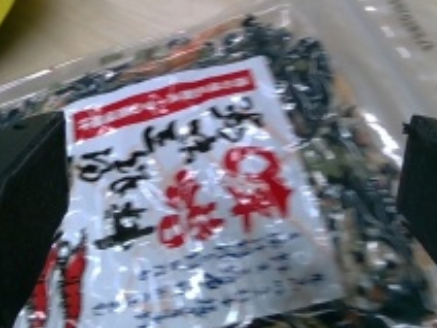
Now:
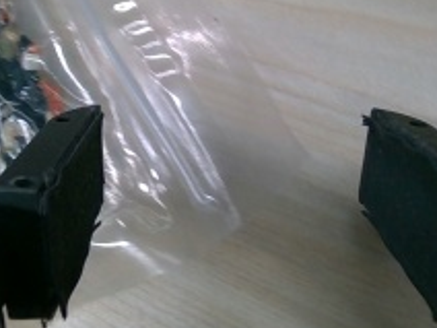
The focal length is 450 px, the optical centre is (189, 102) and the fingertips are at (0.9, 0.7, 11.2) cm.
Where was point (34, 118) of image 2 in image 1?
[400, 246]
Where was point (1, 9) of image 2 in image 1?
[365, 132]
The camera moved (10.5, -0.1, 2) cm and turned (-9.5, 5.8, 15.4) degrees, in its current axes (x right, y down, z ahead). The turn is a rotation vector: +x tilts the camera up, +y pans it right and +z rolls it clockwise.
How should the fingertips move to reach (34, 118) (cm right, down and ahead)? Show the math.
Same point in image 1: (400, 246)
Lens distortion: small
With the camera's turn undone = (400, 246) rotated by (9.5, -5.8, -15.4) degrees = (361, 113)
Disparity in x = 361 - 34 = 327 px
Pixels from centre = 361 - 189 = 172 px
Depth = (focal length * move right - pixels from centre * move ahead) / disparity = (450 * 10.5 - 172 * 2) / 327 = (4725 - 344) / 327 = 4381 / 327 = 13.4 cm
Right of the camera = (x - centre x) * depth / focal length = (34 - 189) * 13.4 / 450 = -4.6 cm
Down from the camera = (y - centre y) * depth / focal length = (118 - 102) * 13.4 / 450 = 0.5 cm
Offset = (right, down, depth) - fingertips = (-4.6, 0.5, 13.4) - (0.9, 0.7, 11.2) = (-5.5, -0.2, 2.2) cm
Between the fingers? no
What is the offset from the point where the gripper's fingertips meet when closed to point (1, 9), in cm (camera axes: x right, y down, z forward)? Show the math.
Same point in image 1: (365, 132)
Lens distortion: small
With the camera's turn undone = (365, 132) rotated by (9.5, -5.8, -15.4) degrees = (308, 17)
Disparity in x = 308 - 1 = 307 px
Pixels from centre = 308 - 189 = 119 px
Depth = (focal length * move right - pixels from centre * move ahead) / disparity = (450 * 10.5 - 119 * 2) / 307 = (4725 - 238) / 307 = 4487 / 307 = 14.6 cm
Right of the camera = (x - centre x) * depth / focal length = (1 - 189) * 14.6 / 450 = -6.1 cm
Down from the camera = (y - centre y) * depth / focal length = (9 - 102) * 14.6 / 450 = -3.0 cm
Offset = (right, down, depth) - fingertips = (-6.1, -3.0, 14.6) - (0.9, 0.7, 11.2) = (-7.0, -3.7, 3.4) cm
Between the fingers? no
